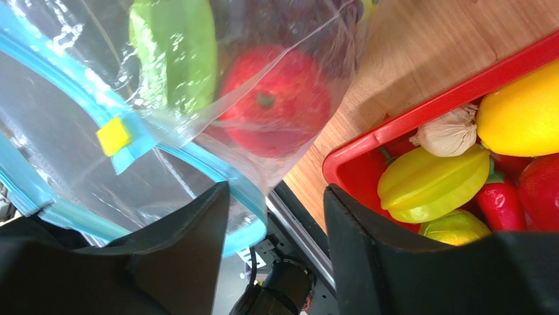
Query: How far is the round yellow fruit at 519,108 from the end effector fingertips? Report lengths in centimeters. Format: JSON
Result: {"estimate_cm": 17.3}
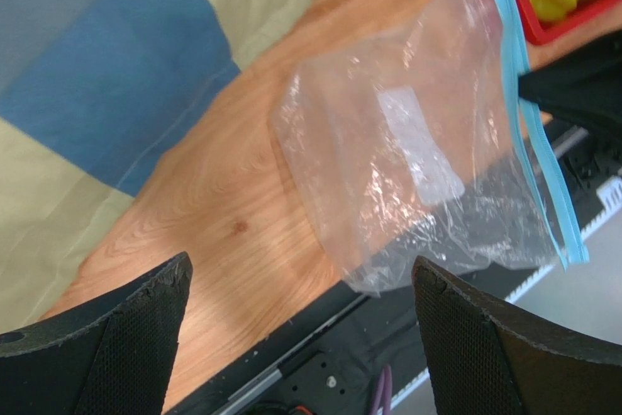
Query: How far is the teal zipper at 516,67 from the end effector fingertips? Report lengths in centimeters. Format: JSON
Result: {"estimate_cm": 28.3}
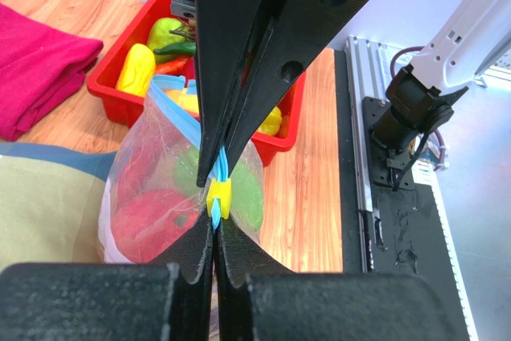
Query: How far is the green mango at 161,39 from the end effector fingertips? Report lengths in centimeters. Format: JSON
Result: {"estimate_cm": 45.0}
